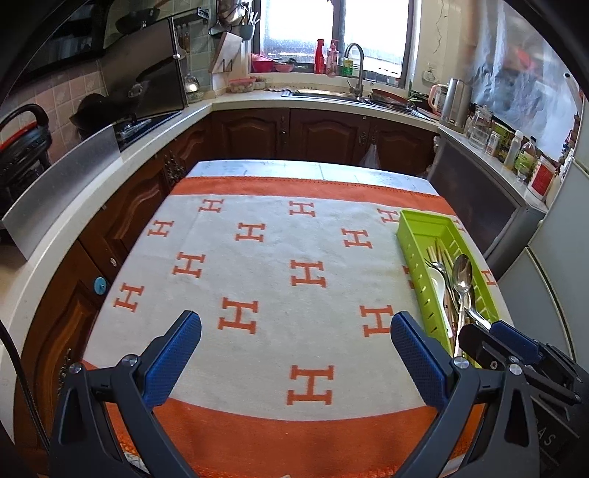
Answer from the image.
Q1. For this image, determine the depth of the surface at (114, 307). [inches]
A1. 10 in

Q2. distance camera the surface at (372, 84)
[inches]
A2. 45 in

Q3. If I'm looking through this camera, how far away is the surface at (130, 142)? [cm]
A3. 46 cm

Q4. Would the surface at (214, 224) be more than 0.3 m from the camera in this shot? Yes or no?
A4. yes

